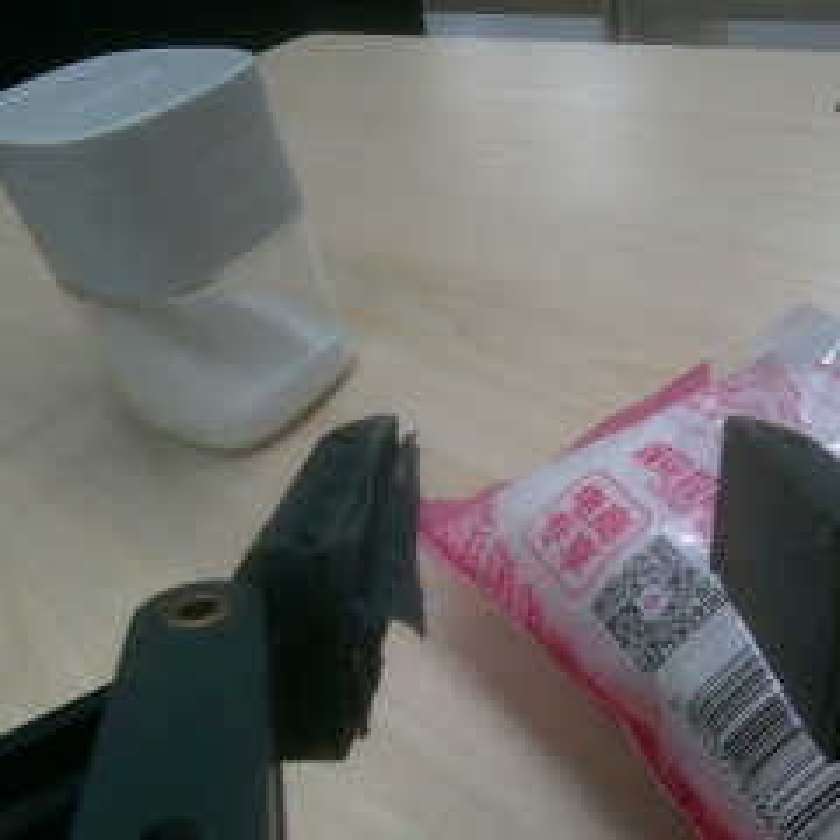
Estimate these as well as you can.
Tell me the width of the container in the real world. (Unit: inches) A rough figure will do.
3

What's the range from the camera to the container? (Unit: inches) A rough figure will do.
8

